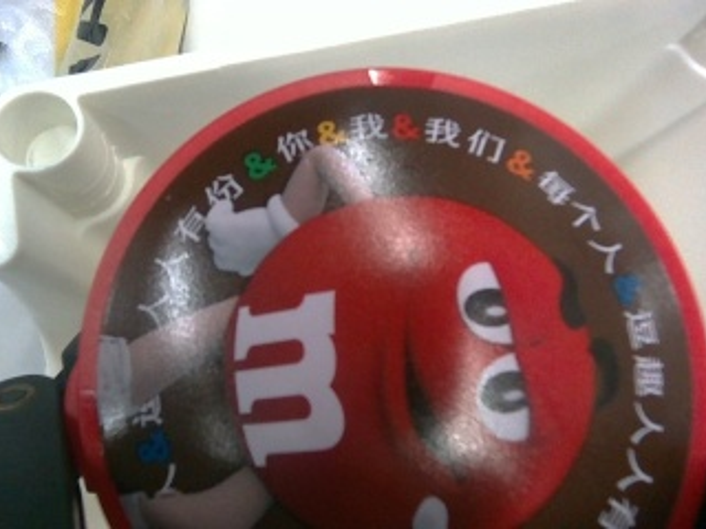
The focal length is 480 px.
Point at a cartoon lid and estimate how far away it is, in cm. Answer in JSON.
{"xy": [396, 338], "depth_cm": 6.5}
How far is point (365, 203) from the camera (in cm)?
6.7
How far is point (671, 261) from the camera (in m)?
0.07
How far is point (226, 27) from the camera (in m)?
0.19
